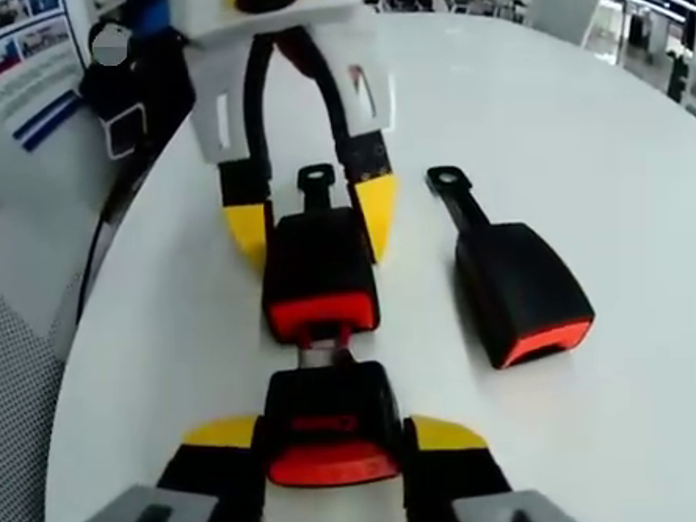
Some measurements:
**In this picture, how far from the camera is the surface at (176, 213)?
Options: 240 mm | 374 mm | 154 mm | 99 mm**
240 mm

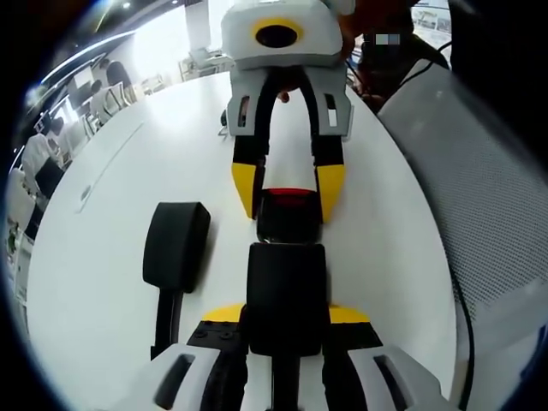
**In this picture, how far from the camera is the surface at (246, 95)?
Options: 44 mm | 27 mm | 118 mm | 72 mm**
118 mm

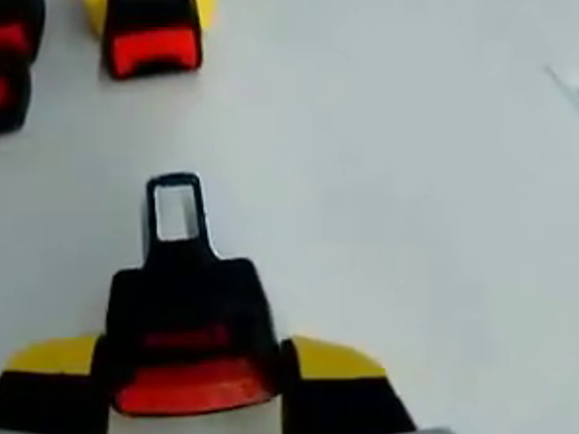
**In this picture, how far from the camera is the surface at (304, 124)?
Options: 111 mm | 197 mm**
197 mm

